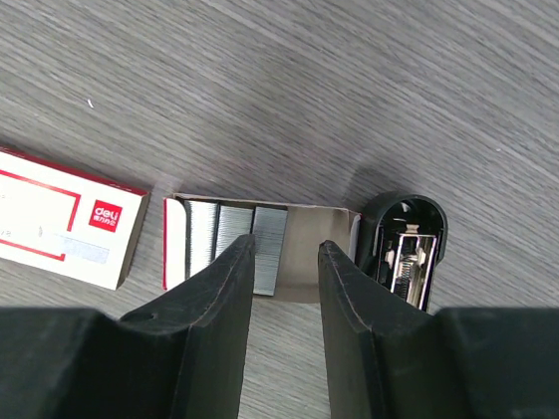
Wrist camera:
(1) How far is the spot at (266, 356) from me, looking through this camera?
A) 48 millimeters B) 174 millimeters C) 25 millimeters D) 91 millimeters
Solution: B
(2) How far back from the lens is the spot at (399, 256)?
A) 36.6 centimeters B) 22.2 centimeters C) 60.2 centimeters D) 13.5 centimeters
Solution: D
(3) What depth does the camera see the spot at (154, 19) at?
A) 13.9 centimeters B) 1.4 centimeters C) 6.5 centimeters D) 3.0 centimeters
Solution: A
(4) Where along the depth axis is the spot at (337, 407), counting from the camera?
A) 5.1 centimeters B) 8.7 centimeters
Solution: B
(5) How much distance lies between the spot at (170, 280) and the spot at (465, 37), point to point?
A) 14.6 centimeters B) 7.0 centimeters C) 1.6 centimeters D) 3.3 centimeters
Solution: A
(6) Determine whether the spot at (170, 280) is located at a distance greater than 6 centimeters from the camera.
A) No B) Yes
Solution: B
